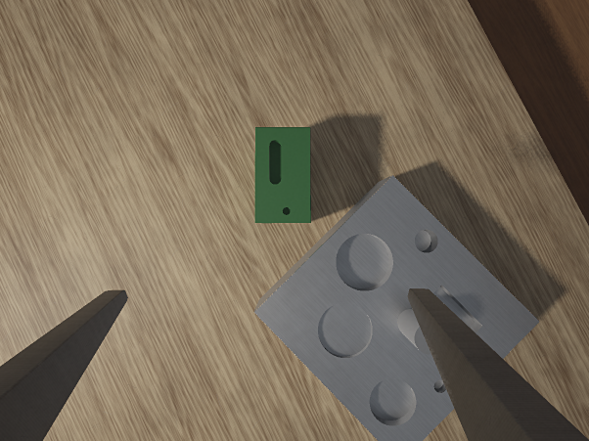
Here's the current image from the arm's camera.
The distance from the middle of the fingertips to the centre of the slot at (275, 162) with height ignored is 7.7 cm.
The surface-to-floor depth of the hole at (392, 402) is 0.6 cm.
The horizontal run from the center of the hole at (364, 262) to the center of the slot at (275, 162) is 11.8 cm.
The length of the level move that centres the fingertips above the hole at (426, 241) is 12.9 cm.
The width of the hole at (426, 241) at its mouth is 2.1 cm.
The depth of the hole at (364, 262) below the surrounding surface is 1.0 cm.
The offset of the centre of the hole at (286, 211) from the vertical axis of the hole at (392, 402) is 19.2 cm.
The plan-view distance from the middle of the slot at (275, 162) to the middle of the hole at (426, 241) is 15.1 cm.
